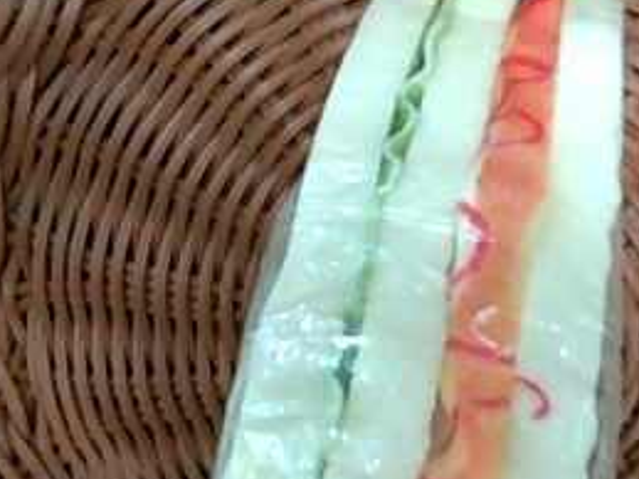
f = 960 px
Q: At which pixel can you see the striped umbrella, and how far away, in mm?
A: not visible
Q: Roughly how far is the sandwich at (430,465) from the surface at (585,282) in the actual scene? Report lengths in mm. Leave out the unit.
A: 38
